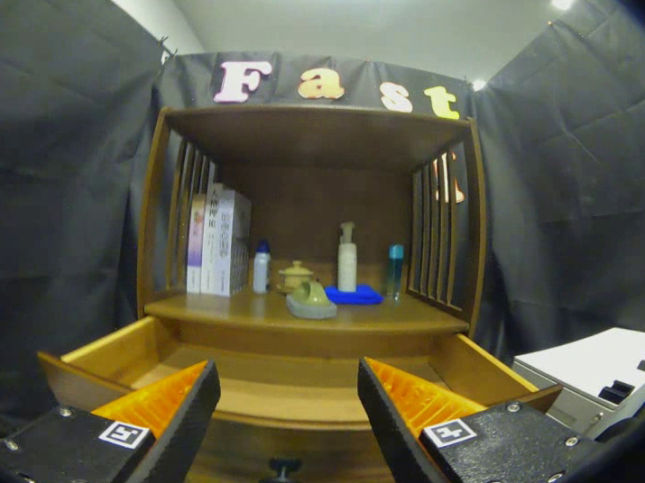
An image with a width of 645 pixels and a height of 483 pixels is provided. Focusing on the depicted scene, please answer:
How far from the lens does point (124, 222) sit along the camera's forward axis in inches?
36.42

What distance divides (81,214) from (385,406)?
42.95 inches

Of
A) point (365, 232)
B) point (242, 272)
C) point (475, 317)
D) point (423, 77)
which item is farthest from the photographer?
point (423, 77)

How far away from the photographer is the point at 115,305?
0.872 m

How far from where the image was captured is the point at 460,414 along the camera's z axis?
0.082 metres

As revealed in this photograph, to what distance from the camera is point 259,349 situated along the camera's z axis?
0.508 m

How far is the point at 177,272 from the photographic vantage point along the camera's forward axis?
21.65 inches

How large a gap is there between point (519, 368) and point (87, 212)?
4.422 feet

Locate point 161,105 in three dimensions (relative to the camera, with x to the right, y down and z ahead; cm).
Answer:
(-70.1, -70.4, 104.4)

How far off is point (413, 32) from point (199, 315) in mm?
2520

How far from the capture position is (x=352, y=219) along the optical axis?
2.558 ft

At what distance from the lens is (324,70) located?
1.193 m

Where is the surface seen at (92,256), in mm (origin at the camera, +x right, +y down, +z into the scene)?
(-785, 62, 792)

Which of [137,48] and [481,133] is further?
[481,133]

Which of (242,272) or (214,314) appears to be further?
(242,272)

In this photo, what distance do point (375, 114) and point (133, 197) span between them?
94.8 centimetres

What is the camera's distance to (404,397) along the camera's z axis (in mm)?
104

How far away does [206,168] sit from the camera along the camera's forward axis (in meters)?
0.659

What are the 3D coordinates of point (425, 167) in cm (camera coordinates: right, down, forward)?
(25.7, -20.7, 67.7)

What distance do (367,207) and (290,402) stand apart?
0.581 m

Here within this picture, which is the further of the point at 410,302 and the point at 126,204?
the point at 126,204

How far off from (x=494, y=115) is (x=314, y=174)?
1.193 m

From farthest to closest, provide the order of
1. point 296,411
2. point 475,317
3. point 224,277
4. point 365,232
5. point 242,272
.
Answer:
point 365,232, point 242,272, point 224,277, point 475,317, point 296,411
